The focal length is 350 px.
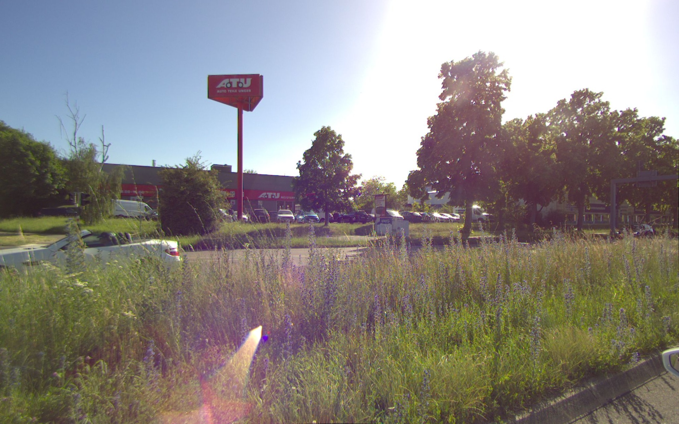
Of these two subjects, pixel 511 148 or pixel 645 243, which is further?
pixel 511 148

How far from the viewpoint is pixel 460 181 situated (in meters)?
32.1

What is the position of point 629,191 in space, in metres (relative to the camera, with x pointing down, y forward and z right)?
(-2.85, 44.99, 37.18)

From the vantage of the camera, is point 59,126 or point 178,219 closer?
point 178,219

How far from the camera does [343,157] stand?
30.5 m

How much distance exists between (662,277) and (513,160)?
28.6 meters

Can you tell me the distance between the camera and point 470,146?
3264 cm

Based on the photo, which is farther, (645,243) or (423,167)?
(423,167)

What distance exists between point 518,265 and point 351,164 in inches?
1031

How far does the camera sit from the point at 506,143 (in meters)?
30.9

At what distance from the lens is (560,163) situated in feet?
110

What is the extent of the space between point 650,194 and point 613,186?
52.3ft

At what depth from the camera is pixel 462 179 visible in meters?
32.4

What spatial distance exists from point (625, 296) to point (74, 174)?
3508 cm

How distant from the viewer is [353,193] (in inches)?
1243

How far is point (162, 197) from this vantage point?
86.1ft

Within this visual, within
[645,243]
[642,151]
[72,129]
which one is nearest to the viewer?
[645,243]

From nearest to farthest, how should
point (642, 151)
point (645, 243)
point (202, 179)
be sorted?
point (645, 243)
point (202, 179)
point (642, 151)

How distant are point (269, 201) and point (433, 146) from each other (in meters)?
34.3

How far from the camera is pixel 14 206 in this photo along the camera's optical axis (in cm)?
4277

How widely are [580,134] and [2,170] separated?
6621cm

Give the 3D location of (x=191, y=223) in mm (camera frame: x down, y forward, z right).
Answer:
(656, 27103, -11755)

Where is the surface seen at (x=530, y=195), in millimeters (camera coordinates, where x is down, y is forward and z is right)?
(-1959, 37297, 20211)
